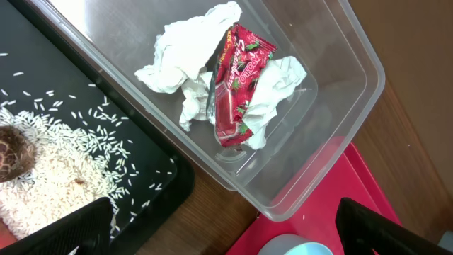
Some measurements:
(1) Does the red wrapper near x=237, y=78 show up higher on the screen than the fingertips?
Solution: Yes.
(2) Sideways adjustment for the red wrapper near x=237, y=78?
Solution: 1.2 centimeters to the right.
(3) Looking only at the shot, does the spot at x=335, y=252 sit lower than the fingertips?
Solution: Yes.
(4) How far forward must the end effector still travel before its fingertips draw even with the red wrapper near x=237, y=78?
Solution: 16.6 centimeters.
